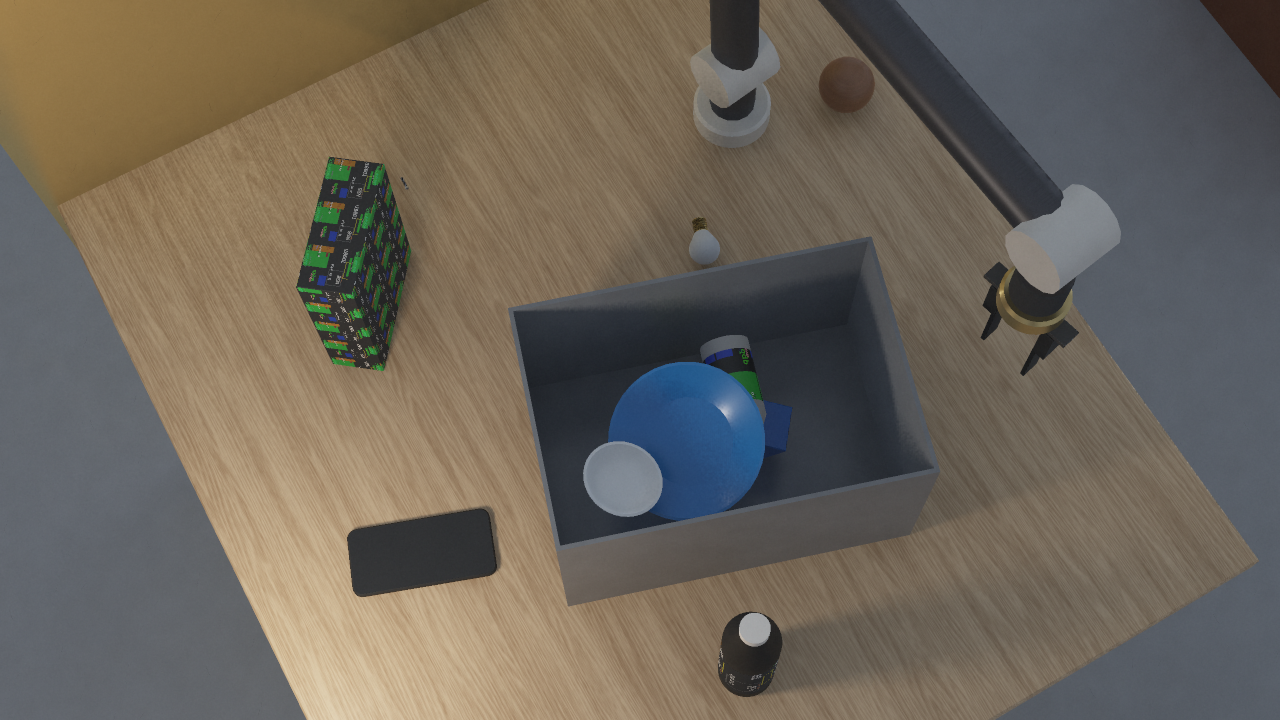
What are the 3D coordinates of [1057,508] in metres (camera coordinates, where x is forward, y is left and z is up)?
(1.867, -0.458, -0.163)

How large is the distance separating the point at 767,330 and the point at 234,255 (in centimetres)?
62.9

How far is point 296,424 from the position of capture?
1.914 m

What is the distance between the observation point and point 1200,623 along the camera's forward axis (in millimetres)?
2692

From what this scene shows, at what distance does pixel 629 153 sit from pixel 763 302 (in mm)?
309

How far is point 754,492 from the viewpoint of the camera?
187.5cm

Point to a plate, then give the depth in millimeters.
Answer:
[693, 436], 1740 millimeters

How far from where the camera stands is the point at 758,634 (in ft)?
5.340

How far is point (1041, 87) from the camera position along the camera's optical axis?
120.46 inches

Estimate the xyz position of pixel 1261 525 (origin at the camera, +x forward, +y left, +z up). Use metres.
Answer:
(2.751, -1.003, -0.267)

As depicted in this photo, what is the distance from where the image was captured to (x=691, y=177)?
6.646 feet

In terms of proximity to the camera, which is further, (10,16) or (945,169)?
(945,169)

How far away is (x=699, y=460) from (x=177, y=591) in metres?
1.304

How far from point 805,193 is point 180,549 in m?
1.298

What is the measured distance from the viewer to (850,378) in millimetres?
1924

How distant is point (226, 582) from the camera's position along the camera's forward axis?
2.735 m

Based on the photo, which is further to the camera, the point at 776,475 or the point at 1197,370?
the point at 1197,370

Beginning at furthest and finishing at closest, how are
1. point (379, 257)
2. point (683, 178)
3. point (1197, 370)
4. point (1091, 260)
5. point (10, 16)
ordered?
point (1197, 370), point (683, 178), point (379, 257), point (10, 16), point (1091, 260)

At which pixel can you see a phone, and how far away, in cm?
(421,552), 184.9 cm
